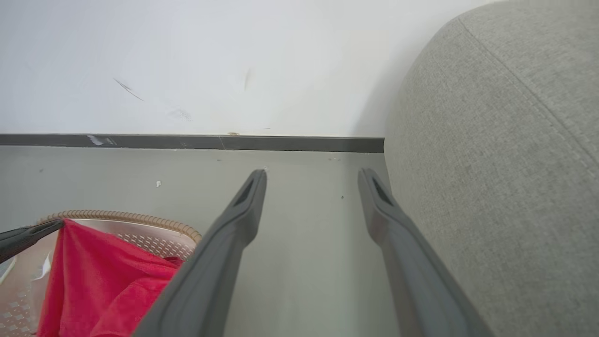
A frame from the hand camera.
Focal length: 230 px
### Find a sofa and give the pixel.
x=491, y=187

